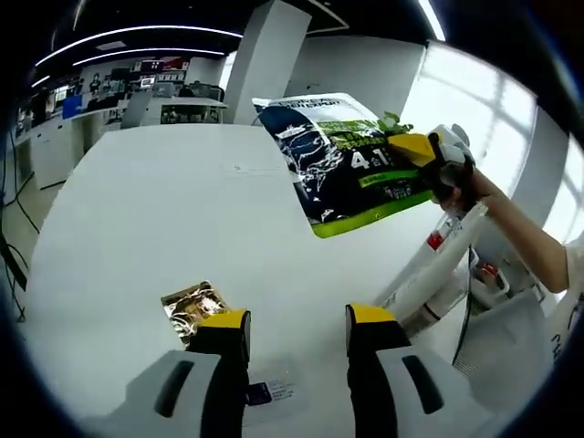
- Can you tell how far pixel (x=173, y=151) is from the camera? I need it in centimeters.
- 44.4 cm.
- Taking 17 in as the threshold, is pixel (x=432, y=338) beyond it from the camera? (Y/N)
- N.
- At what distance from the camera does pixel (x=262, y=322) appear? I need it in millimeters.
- 176 mm.
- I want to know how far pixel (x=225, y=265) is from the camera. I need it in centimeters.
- 22.1 cm.
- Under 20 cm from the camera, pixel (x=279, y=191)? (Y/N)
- N.
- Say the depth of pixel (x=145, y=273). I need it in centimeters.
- 16.7 cm.
